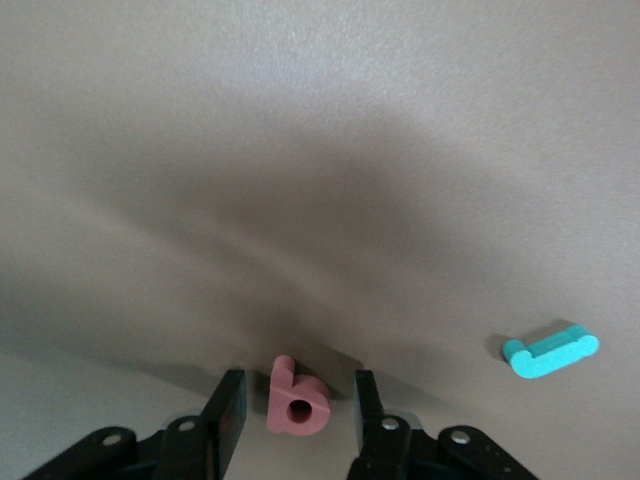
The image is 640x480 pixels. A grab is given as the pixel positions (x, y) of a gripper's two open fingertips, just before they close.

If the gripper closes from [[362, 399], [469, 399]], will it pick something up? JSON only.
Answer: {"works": false, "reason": "misses"}

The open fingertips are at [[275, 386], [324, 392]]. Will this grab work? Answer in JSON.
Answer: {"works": false, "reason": "too_narrow"}

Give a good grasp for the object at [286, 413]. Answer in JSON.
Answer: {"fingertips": [[241, 388], [356, 394]]}

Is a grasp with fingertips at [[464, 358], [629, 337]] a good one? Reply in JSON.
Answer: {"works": true}

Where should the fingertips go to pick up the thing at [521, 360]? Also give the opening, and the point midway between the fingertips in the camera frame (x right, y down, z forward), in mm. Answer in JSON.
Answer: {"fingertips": [[541, 311], [550, 384]], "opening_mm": 35, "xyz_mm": [87, 41, 151]}

